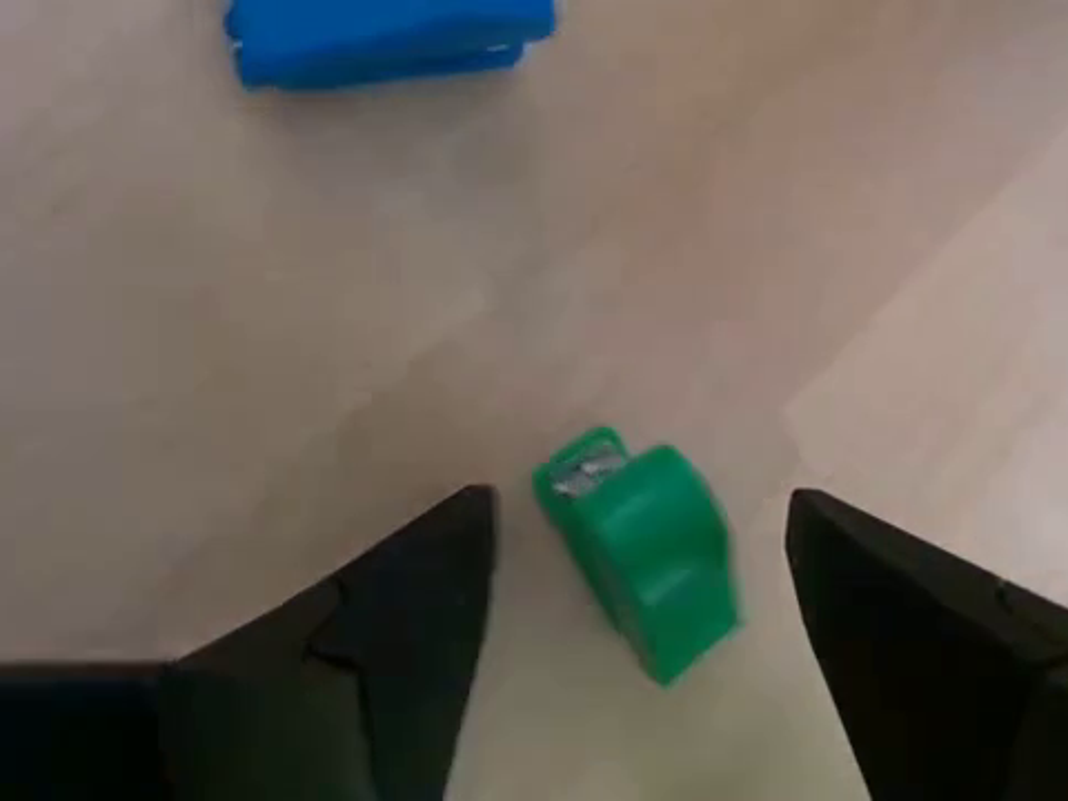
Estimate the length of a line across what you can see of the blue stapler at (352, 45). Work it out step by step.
Actual size ≈ 3.3 cm
Edges: (234, 45), (526, 45)
Size in pixels = 526 - 234 = 292 px
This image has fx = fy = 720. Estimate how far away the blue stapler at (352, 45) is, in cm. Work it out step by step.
Depth = focal length · actual size / size in pixels = 720 · 3.3 / 292 = 8.1 cm
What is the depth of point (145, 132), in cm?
8.5
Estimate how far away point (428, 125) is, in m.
0.099
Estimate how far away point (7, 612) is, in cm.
8.6
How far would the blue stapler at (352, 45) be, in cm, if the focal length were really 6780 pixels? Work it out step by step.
Depth = focal length · actual size / size in pixels = 6780 · 3.3 / 292 = 76.6 cm
